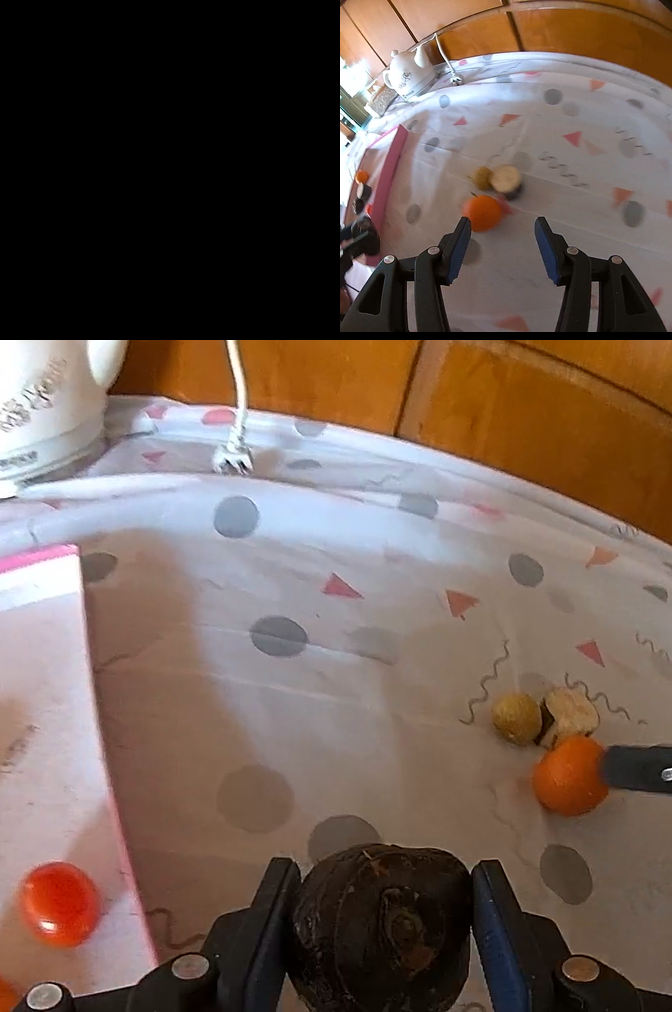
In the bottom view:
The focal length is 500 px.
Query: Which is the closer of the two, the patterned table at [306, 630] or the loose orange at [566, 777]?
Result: The loose orange.
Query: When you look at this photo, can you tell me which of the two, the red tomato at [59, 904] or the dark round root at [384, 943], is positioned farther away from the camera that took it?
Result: The red tomato.
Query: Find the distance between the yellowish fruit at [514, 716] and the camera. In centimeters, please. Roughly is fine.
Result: ~25 centimeters.
